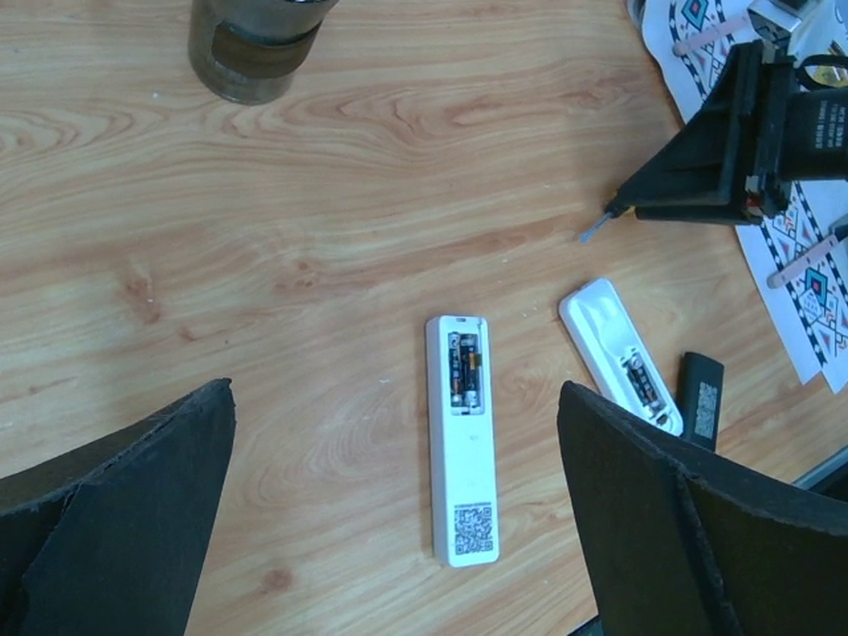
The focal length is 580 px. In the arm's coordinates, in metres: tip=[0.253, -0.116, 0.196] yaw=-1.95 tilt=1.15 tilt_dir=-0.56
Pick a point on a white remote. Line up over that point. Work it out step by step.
White remote: pixel (461, 420)
Where the gripper would land: (268, 422)
Offset right in the picture ≈ 0.112 m
Offset up in the picture ≈ 0.004 m
Picture right, in the arm's axes = (cos(yaw), sin(yaw)) = (cos(-1.95), sin(-1.95)) = (-0.370, -0.929)
Picture up, in the arm's axes = (-sin(yaw), cos(yaw)) = (0.929, -0.370)
Move = offset right × picture right + offset up × picture up = 0.112 × (-0.370, -0.929) + 0.004 × (0.929, -0.370) = (-0.038, -0.106) m
New position = tip + move = (0.253, -0.116) + (-0.038, -0.106) = (0.215, -0.222) m
Length of the move = √((-0.038)² + (-0.106)²) = 0.113 m
Lined up before the move (within 0.02 m)? 0.113 ≥ 0.02, so no
